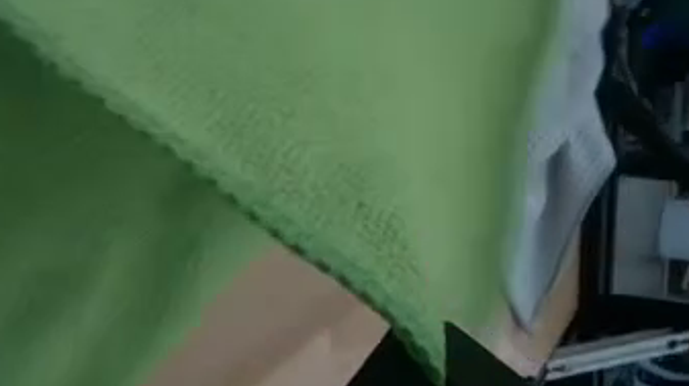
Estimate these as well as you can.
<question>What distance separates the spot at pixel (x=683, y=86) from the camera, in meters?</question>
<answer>2.762 meters</answer>
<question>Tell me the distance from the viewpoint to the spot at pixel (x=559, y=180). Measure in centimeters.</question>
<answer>50.3 centimeters</answer>
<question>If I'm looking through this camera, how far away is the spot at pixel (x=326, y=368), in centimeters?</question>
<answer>27.6 centimeters</answer>
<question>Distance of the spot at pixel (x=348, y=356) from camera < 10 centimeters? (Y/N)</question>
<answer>N</answer>
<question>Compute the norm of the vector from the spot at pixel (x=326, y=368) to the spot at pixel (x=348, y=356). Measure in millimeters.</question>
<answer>18 millimeters</answer>
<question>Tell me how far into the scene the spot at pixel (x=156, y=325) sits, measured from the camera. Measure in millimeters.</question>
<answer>196 millimeters</answer>
